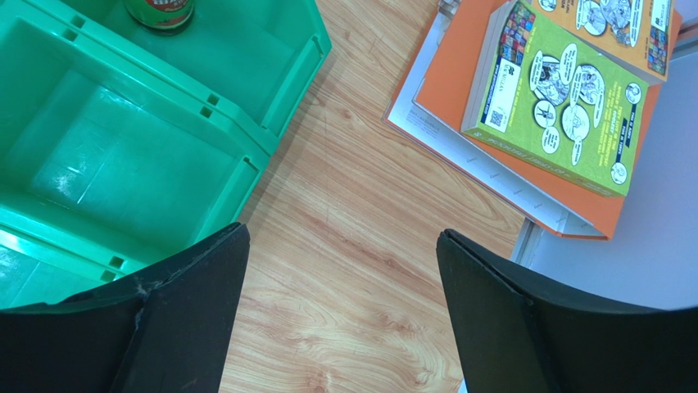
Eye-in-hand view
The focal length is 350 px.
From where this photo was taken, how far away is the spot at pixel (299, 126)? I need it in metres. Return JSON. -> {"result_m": 0.345}
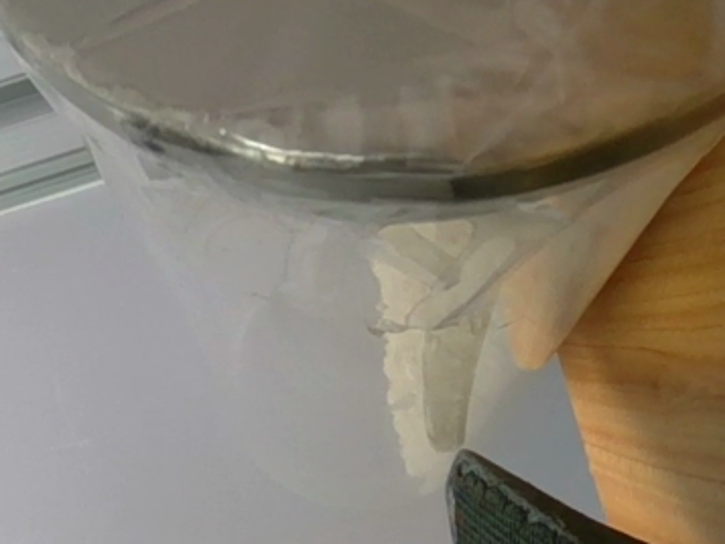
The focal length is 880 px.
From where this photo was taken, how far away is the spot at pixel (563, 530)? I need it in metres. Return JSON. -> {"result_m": 0.106}
